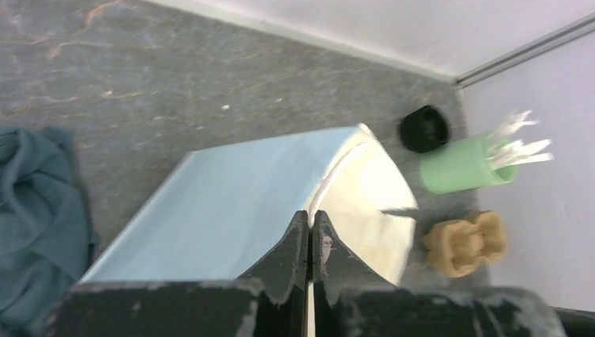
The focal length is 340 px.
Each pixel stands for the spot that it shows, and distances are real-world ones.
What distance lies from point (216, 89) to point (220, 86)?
10 mm

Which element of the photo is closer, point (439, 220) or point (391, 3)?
point (391, 3)

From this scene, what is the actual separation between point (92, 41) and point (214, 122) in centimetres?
18.5

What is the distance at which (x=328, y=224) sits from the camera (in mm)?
122

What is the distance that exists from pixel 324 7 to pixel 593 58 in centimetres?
56.5

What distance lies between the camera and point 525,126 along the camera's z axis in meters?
0.778

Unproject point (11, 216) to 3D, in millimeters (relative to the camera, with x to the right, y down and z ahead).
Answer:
(-271, 45, 336)

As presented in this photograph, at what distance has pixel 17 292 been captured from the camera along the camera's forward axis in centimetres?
35.2

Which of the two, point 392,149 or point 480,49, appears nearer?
point 392,149

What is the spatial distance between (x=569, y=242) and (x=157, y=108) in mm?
835

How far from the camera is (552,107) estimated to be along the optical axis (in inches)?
28.70

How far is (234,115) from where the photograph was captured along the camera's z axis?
1.789ft

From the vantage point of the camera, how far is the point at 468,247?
0.675m

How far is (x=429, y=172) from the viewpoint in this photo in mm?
722

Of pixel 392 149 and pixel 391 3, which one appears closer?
pixel 391 3

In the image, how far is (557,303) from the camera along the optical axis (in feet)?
2.315

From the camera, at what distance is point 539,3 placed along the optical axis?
24.26 inches

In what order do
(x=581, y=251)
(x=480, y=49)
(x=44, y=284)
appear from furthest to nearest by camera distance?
1. (x=480, y=49)
2. (x=581, y=251)
3. (x=44, y=284)

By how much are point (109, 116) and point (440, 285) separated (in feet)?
2.223

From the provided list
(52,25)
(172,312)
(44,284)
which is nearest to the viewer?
(172,312)

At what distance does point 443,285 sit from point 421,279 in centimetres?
6.7

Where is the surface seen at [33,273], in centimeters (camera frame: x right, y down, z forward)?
(-26.9, 10.7, 36.0)

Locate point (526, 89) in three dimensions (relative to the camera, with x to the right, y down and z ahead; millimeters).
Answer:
(540, -186, 779)
